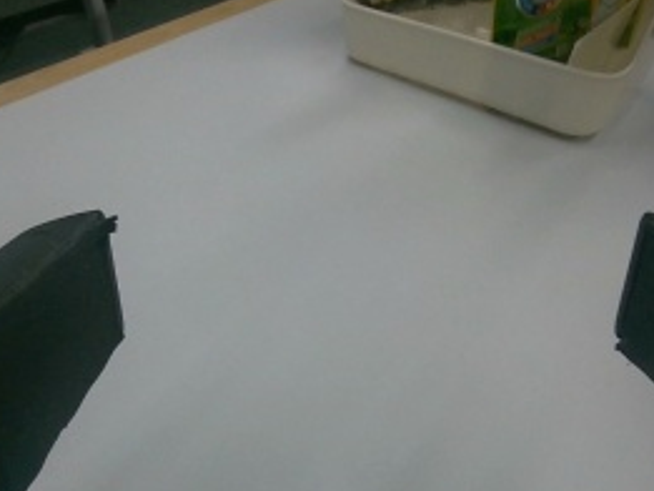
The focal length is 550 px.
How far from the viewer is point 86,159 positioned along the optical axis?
34.9 centimetres

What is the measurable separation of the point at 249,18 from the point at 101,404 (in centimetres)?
41.5

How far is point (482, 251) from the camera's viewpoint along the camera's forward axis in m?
0.29

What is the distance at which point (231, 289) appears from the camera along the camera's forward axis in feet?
0.89

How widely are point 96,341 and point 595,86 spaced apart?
1.136 ft

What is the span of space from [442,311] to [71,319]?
0.686 ft

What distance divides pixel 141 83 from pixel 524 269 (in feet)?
1.04

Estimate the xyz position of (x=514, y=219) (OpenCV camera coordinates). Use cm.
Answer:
(10.9, -1.5, 31.3)

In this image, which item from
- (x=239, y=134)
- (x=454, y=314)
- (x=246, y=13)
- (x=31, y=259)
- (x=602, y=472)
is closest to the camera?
(x=31, y=259)

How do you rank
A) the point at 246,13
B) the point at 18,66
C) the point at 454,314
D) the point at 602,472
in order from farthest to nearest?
1. the point at 18,66
2. the point at 246,13
3. the point at 454,314
4. the point at 602,472

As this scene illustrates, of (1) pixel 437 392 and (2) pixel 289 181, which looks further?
(2) pixel 289 181

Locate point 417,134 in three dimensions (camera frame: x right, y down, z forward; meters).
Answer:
(0.063, -0.077, 0.379)

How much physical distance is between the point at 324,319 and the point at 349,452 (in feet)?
0.22

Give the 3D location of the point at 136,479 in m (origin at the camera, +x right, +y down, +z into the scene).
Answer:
(-0.070, 0.087, 0.199)

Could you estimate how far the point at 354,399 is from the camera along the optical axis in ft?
0.74

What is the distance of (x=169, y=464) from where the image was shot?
0.20 metres

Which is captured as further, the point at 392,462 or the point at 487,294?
the point at 487,294

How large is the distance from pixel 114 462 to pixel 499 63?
0.33 meters

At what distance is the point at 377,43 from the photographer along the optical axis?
0.42 metres

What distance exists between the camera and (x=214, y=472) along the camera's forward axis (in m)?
0.20

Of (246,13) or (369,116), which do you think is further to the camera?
(246,13)

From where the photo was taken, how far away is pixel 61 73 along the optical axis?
473 millimetres

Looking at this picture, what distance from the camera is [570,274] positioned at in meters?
0.28
